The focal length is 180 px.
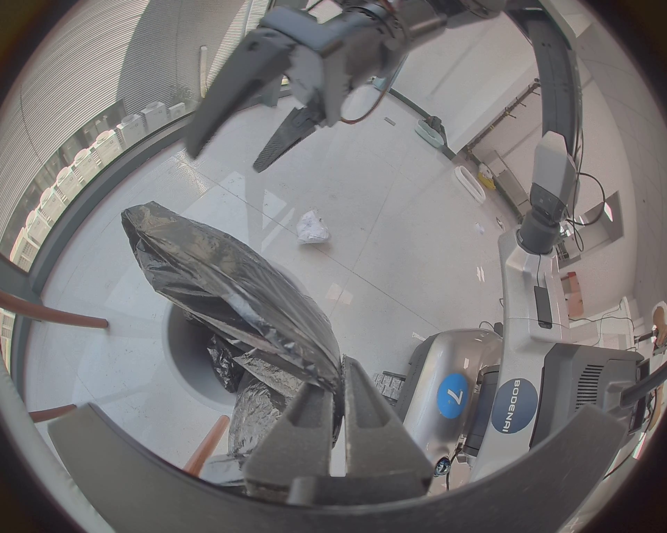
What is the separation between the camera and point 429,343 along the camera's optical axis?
0.386m

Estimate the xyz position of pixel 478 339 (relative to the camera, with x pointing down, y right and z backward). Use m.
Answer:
(0.204, 0.409, -0.401)

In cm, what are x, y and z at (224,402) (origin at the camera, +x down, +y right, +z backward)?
(18.1, -14.5, -18.4)

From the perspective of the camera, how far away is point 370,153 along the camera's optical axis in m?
0.970

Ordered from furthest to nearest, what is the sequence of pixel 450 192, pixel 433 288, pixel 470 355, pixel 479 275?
1. pixel 450 192
2. pixel 479 275
3. pixel 433 288
4. pixel 470 355

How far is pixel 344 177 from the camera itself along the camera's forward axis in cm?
78.7

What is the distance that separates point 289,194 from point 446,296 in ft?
2.684

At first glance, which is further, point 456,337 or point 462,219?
point 462,219

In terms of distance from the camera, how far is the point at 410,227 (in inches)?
32.68

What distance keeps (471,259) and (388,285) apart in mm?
775

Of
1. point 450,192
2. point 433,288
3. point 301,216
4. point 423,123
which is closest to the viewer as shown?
point 301,216

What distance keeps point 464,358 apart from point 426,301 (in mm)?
363

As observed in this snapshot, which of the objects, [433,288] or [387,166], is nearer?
[433,288]

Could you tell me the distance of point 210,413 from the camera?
0.315 meters

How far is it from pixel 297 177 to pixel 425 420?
33.52 inches

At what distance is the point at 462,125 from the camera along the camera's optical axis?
4.828 feet

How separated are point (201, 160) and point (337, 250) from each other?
2.117ft

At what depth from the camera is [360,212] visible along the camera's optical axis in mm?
736

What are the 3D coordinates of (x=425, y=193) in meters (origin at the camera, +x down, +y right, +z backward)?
(-0.476, 0.592, -1.041)

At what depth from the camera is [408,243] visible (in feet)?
2.564

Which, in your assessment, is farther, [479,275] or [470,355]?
[479,275]

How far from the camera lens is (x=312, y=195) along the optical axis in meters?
0.674

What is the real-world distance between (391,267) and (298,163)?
0.588m
